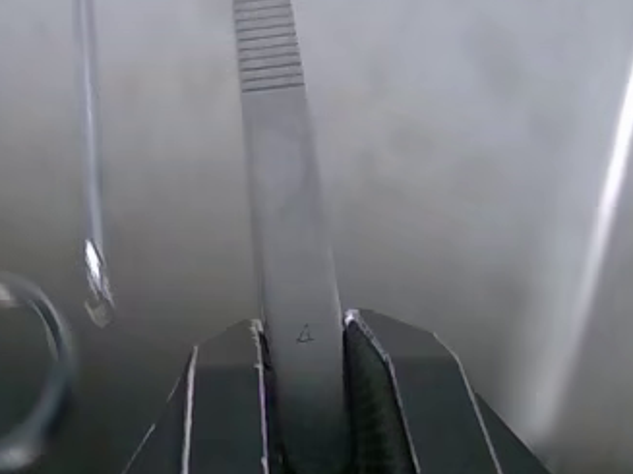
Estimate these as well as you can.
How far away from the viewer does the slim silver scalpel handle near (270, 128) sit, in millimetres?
116 mm.
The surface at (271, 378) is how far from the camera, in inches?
3.5 in.
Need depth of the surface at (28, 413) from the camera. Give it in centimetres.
9.6 cm.
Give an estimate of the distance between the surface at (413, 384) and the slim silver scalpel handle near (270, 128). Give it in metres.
0.053 m.
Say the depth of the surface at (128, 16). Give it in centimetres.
12.7 cm.
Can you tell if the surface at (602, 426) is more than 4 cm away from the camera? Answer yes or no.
Yes.
